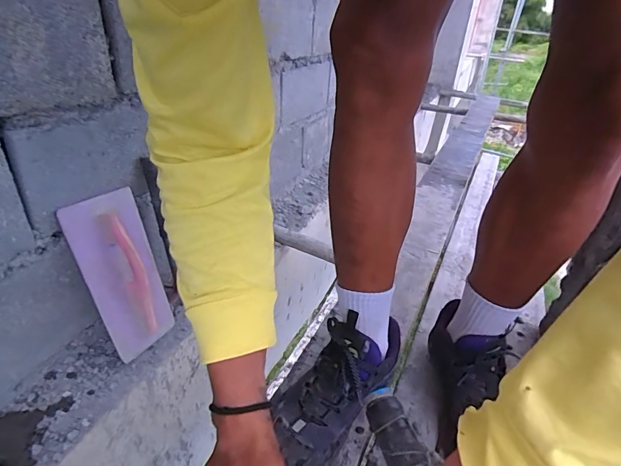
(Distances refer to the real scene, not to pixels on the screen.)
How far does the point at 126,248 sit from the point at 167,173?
0.416 metres

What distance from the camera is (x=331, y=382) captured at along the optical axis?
20.52 inches

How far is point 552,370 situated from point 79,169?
0.665m

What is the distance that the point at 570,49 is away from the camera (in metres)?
0.366

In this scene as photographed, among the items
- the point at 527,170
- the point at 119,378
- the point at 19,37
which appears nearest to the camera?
the point at 527,170

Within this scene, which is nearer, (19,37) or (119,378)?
(19,37)

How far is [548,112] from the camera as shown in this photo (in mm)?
382

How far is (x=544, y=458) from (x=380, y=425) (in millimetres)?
129

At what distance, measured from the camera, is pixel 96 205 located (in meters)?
0.658

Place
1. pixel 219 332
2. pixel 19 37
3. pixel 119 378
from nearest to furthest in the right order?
pixel 219 332 → pixel 19 37 → pixel 119 378

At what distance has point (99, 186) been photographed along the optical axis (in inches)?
25.96

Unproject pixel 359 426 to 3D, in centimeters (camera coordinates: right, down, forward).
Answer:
(6.8, 27.4, 56.6)

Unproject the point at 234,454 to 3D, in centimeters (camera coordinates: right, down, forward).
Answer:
(-5.5, 15.9, 28.3)

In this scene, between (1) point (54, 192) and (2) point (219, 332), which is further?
(1) point (54, 192)

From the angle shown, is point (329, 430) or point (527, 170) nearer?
point (527, 170)

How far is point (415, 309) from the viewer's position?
0.801m

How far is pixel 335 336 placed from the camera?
54.2 cm

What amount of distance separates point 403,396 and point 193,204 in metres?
0.501

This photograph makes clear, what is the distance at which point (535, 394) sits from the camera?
0.220 metres

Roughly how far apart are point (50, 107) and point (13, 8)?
0.409 ft

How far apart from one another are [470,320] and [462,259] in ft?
1.401

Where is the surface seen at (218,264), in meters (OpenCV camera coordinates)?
(-0.075, 0.025, 0.314)

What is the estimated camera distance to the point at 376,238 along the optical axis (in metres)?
0.477
